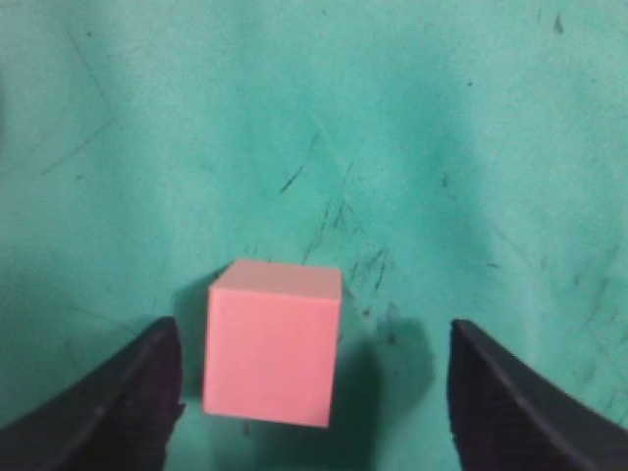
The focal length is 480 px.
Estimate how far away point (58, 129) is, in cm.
14.5
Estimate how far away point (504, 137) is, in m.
0.14
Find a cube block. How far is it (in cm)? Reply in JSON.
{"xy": [274, 342], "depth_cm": 11.5}
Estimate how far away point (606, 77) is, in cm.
13.4
